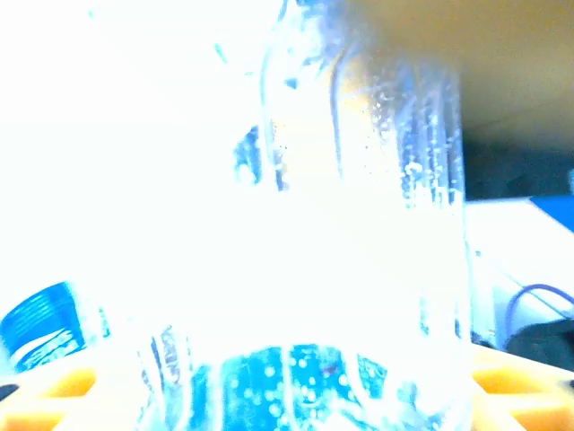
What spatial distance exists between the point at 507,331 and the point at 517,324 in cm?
4.2

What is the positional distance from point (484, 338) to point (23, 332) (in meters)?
0.536

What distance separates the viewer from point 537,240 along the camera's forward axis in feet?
1.963

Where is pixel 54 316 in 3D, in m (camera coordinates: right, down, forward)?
(-0.140, 0.061, 0.210)

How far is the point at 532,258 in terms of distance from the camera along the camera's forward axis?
2.030 feet

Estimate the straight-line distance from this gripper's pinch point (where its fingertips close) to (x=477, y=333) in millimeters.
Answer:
502

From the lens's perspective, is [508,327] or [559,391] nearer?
[559,391]

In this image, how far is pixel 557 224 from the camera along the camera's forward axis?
57.3 centimetres

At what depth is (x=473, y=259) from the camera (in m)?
0.616

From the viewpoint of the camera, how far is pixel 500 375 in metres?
0.071

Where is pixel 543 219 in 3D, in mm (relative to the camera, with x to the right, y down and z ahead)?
(423, 8, 577)

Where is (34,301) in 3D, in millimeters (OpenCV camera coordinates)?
(-153, 52, 211)

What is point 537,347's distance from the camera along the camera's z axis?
1.087 ft

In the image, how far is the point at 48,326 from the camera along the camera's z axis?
20.7cm

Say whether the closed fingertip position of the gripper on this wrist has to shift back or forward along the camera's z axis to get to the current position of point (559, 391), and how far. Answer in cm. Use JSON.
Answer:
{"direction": "back", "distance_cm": 3.3}

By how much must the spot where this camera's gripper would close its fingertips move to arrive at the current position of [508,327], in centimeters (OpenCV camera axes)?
(33.9, 13.8, 44.6)

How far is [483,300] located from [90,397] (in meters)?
0.608

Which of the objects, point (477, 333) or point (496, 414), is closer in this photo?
point (496, 414)

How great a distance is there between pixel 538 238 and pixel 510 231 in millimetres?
44

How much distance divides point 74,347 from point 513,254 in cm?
67.8

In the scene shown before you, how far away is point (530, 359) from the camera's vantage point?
1.087 ft

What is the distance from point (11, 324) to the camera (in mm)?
209
